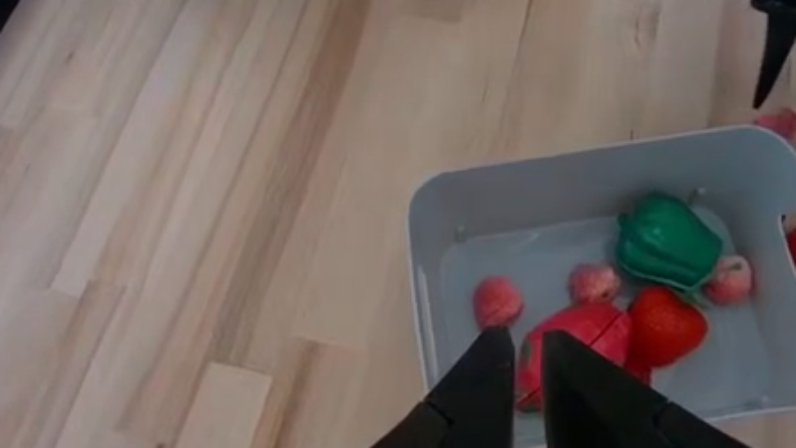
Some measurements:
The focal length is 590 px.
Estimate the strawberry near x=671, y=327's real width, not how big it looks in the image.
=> 4.1 centimeters wide.
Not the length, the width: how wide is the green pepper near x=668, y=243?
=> I'd put it at 5.6 centimeters.
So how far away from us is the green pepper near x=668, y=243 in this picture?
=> Maybe 31.8 centimeters.
